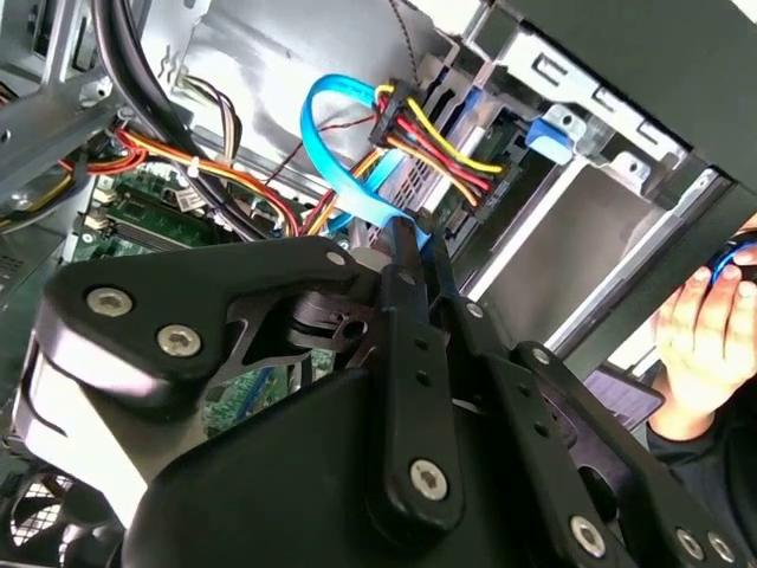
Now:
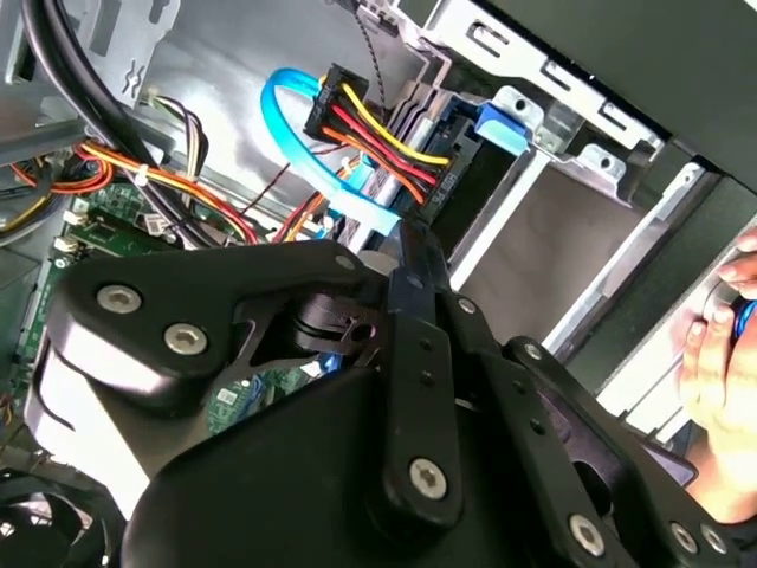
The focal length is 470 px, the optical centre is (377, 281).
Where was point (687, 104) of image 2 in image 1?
[712, 125]
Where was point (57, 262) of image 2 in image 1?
[84, 236]
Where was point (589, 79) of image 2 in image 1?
[632, 104]
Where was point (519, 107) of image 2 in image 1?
[566, 121]
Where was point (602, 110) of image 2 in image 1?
[639, 128]
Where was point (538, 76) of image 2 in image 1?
[589, 101]
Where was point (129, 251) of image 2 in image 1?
[161, 227]
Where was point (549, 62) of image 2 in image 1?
[600, 89]
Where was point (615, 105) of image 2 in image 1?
[651, 124]
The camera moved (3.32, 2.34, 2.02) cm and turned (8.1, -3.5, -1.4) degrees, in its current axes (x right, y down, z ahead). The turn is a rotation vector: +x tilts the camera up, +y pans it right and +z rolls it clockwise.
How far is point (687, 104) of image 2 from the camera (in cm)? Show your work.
In image 1: (712, 125)
Lens distortion: small
Corrected for the turn = (712, 125) rotated by (-8.1, 3.5, 1.4) degrees = (747, 199)
Parallax in y = 199 − 104 = 95 px
Pixels from centre = 199 − 281 = -82 px
Depth = (focal length × move down − pixels from centre × move ahead) / parallax = (470 × 2.34 − (-82) × 2.02) / 95 = (1099.8 − (-165.64)) / 95 = 1265.44 / 95 = 13.3 cm
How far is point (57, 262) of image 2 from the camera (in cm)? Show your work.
In image 1: (84, 236)
Lens distortion: small
Corrected for the turn = (84, 236) rotated by (-8.1, 3.5, 1.4) degrees = (124, 296)
Parallax in x = 124 − 57 = 67 px
Pixels from centre = 124 − 377 = -253 px
Depth = (focal length × move right − pixels from centre × move ahead) / parallax = (470 × 3.32 − (-253) × 2.02) / 67 = (1560.4 − (-511.06)) / 67 = 2071.46 / 67 = 30.9 cm
